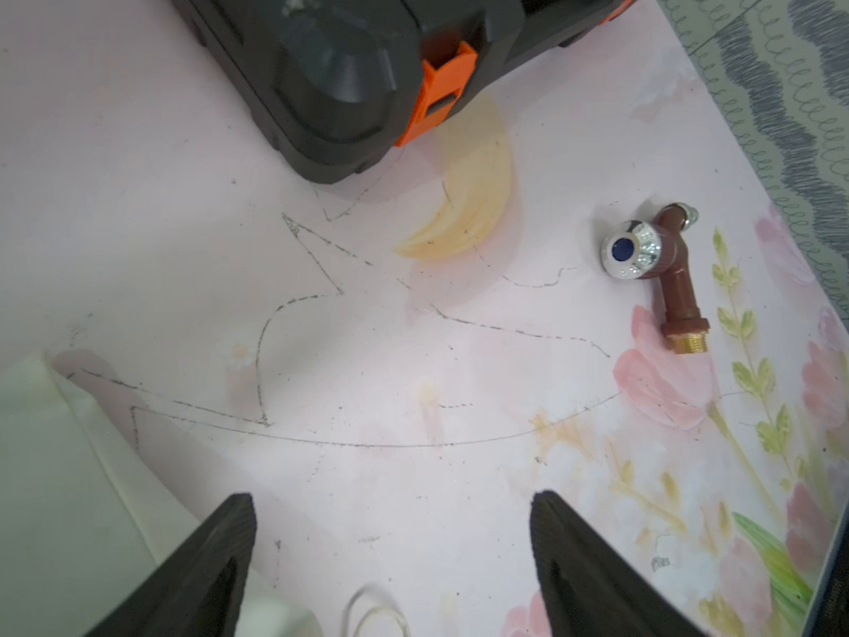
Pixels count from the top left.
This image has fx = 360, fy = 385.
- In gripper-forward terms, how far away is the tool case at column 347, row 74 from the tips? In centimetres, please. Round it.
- 10 centimetres in the pointing direction.
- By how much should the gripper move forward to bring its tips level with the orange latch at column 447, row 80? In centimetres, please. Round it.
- That'd be 14 centimetres.
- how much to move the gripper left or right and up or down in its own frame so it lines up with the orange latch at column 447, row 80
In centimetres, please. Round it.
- You'd move 3 centimetres right and 10 centimetres up.
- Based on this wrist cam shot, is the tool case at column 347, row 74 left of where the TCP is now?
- yes
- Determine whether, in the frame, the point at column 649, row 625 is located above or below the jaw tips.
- In the frame, the point at column 649, row 625 is below the jaw tips.
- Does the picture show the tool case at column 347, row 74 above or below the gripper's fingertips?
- The tool case at column 347, row 74 appears above the gripper's fingertips in the picture.
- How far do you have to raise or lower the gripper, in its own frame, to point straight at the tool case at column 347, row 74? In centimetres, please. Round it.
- Shift 10 centimetres up.
